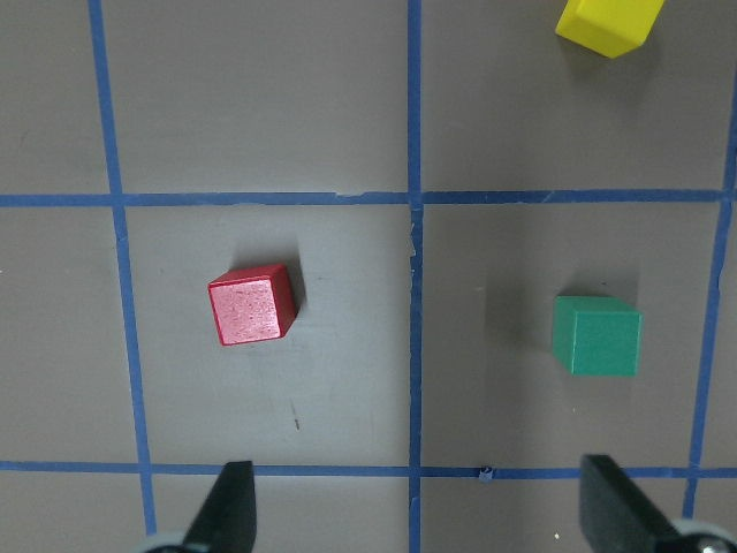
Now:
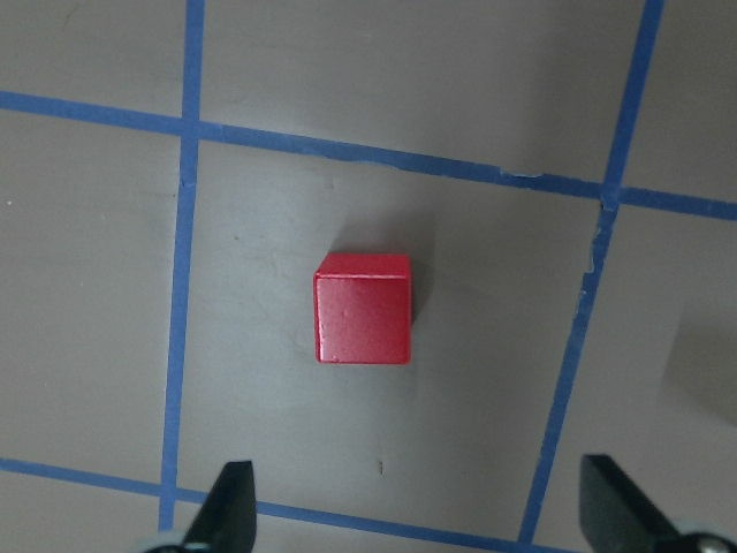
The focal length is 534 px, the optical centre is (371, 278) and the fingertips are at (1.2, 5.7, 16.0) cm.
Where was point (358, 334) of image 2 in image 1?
[246, 321]
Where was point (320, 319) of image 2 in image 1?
[218, 315]
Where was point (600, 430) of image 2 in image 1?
[450, 371]
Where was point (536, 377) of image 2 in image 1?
[393, 337]
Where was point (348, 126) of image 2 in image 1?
[225, 181]
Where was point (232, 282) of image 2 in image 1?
[164, 303]
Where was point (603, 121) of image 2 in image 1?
[398, 150]
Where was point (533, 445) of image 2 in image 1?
[404, 389]
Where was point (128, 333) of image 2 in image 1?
[96, 352]
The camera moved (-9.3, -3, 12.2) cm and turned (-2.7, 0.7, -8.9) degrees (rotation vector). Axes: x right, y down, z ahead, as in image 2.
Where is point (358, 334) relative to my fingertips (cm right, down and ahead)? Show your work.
Same point in image 1: (246, 321)
Lens distortion: small
Without the rotation = (246, 321) rotated by (2.7, -0.7, 8.9) degrees = (236, 276)
Parallax in x = 236 - 358 = -122 px
Pixels from centre = 236 - 371 = -135 px
Depth = (focal length · move right - pixels from centre · move ahead) / parallax = (534 · (-9.3) - (-135) · 12.2) / (-122) = (-4966.2 - (-1647)) / (-122) = -3319.2 / (-122) = 27.2 cm
Right of the camera = (x - centre x) · depth / focal length = (358 - 371) · 27.2 / 534 = -0.7 cm
Down from the camera = (y - centre y) · depth / focal length = (334 - 278) · 27.2 / 534 = 2.9 cm
Offset = (right, down, depth) - fingertips = (-0.7, 2.9, 27.2) - (1.2, 5.7, 16.0) = (-1.9, -2.8, 11.2) cm
Between the fingers? no
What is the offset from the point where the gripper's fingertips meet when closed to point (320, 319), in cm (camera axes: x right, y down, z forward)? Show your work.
Same point in image 1: (218, 315)
Lens distortion: small
Without the rotation = (218, 315) rotated by (2.7, -0.7, 8.9) degrees = (209, 265)
Parallax in x = 209 - 320 = -111 px
Pixels from centre = 209 - 371 = -162 px
Depth = (focal length · move right - pixels from centre · move ahead) / parallax = (534 · (-9.3) - (-162) · 12.2) / (-111) = (-4966.2 - (-1976.4)) / (-111) = -2989.8 / (-111) = 26.9 cm
Right of the camera = (x - centre x) · depth / focal length = (320 - 371) · 26.9 / 534 = -2.6 cm
Down from the camera = (y - centre y) · depth / focal length = (319 - 278) · 26.9 / 534 = 2.1 cm
Offset = (right, down, depth) - fingertips = (-2.6, 2.1, 26.9) - (1.2, 5.7, 16.0) = (-3.8, -3.6, 10.9) cm
Between the fingers? no
